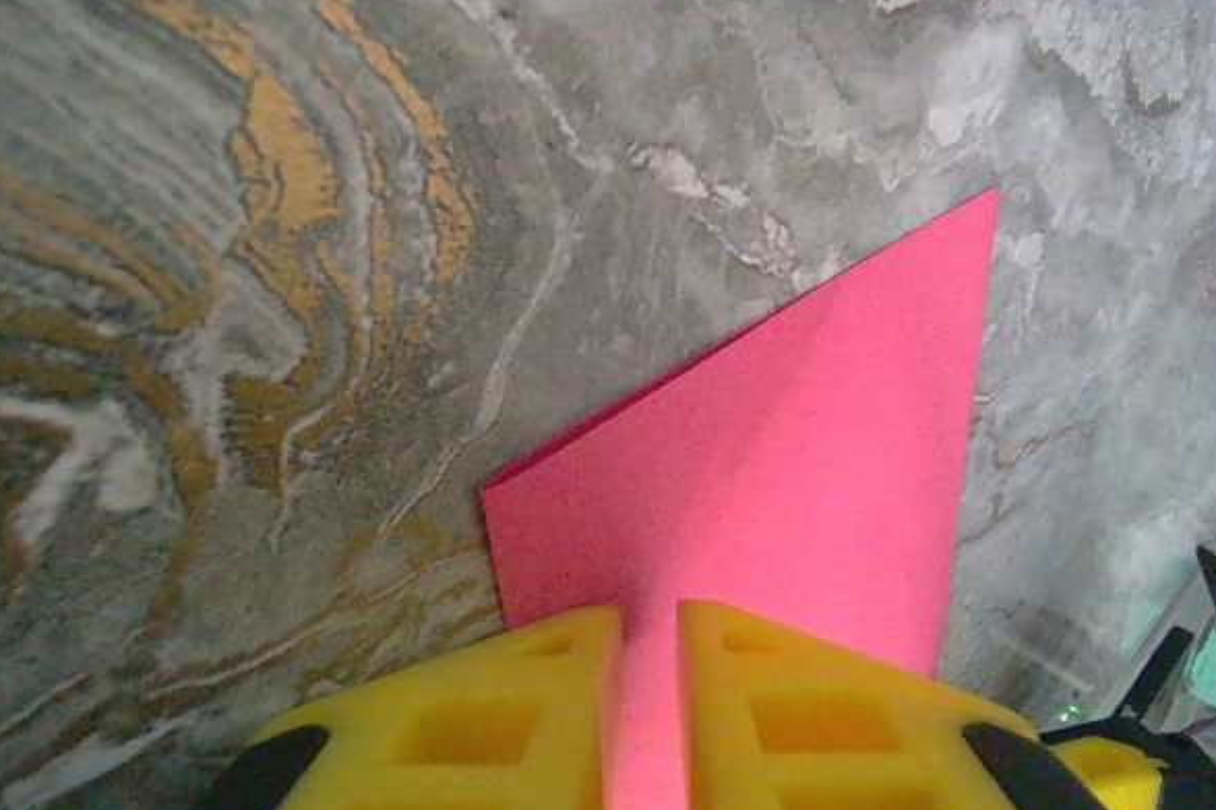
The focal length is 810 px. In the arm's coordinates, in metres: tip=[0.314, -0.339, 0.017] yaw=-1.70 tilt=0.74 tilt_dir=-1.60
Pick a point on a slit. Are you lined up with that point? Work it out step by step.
Slit: at (650, 641)
Spot straight below the gripper: (629, 639)
Gap right in the picture ≈ 0.002 m
Gap up in the picture ≈ -0.002 m
Picture right, in the arm's axes = (cos(yaw), sin(yaw)) = (cos(-1.70), sin(-1.70)) = (-0.129, -0.992)
Picture up, in the arm's axes = (-sin(yaw), cos(yaw)) = (0.992, -0.129)
Move = gap right × picture right + gap up × picture up = 0.002 × (-0.129, -0.992) + (-0.002) × (0.992, -0.129) = (-0.002, -0.002) m
Goal = tip + move = (0.314, -0.339) + (-0.002, -0.002) = (0.312, -0.341) m
Distance to move = √((-0.002)² + (-0.002)²) = 0.003 m
Lined up (within 0.02 m)? 0.003 < 0.02, so yes
